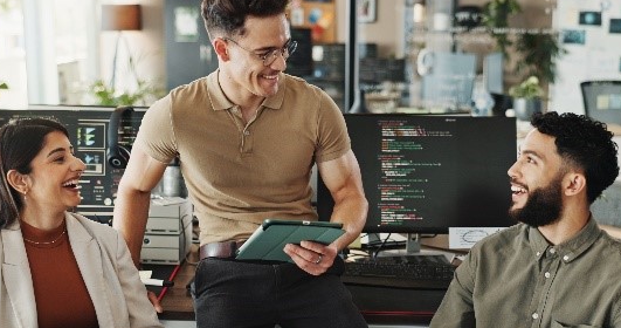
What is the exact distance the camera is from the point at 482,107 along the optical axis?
6.67 meters

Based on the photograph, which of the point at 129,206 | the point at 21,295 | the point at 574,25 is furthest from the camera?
the point at 574,25

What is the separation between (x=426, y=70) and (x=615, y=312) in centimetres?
460

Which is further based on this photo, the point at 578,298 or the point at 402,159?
the point at 402,159

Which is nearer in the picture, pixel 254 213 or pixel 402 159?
pixel 254 213

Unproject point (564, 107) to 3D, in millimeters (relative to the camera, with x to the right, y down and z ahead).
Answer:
(1834, -410, 6655)

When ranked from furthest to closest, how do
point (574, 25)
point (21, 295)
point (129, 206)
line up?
1. point (574, 25)
2. point (129, 206)
3. point (21, 295)

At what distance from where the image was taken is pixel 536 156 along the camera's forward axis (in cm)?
237

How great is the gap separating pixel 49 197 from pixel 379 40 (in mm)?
4545

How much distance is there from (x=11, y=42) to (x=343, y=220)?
15.3 feet

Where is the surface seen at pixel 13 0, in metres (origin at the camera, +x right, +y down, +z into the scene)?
(-2.18, -1.20, 6.68)

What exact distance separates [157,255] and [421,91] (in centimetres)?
397

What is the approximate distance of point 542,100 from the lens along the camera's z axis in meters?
6.65

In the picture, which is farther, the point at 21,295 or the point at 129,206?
the point at 129,206

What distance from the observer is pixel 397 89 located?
263 inches

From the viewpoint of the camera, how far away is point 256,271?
8.27ft

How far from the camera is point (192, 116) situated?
2.63 metres

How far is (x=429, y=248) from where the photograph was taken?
3.30 m

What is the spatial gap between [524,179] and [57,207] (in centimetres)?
121

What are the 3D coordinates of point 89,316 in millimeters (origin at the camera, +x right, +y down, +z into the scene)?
(-573, 396, 2356)

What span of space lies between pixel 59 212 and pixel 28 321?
30 cm

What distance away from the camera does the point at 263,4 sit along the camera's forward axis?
8.25ft

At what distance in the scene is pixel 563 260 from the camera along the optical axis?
2.31 m
